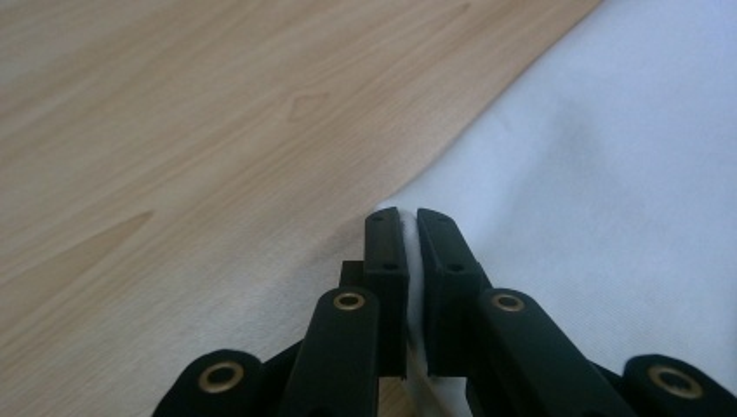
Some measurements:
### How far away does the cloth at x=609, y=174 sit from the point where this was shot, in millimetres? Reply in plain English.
The distance between the lens and the cloth at x=609, y=174 is 131 mm.

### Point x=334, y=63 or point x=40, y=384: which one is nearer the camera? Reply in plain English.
Of point x=334, y=63 and point x=40, y=384, the shallower in depth is point x=40, y=384.

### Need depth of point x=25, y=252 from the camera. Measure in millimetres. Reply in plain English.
Point x=25, y=252 has a depth from the camera of 132 mm.

